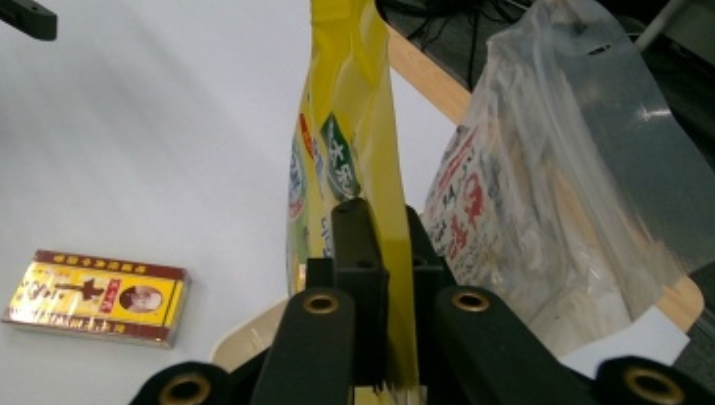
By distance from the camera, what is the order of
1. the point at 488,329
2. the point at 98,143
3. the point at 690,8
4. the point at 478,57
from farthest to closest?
the point at 478,57, the point at 690,8, the point at 98,143, the point at 488,329

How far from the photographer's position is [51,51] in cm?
46.1

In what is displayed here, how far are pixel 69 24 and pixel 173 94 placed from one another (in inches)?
6.84

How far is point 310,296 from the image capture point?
0.238 ft

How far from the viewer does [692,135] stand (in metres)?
1.573

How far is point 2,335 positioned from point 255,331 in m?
0.198

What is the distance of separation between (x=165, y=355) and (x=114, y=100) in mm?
280

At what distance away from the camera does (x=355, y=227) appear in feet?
0.305

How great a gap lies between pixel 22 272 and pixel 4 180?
100 millimetres

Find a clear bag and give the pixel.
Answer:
(567, 194)

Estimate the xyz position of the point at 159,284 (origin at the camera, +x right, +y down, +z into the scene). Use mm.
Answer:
(-156, 65, 326)

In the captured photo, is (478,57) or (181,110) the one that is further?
(478,57)

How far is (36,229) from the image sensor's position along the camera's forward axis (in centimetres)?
35.5

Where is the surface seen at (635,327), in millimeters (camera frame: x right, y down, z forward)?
(253, 115, 400)

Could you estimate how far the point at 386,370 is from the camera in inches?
3.26

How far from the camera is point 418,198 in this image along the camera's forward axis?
433 millimetres

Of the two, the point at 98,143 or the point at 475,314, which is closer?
the point at 475,314

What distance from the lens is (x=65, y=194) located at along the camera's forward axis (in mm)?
376
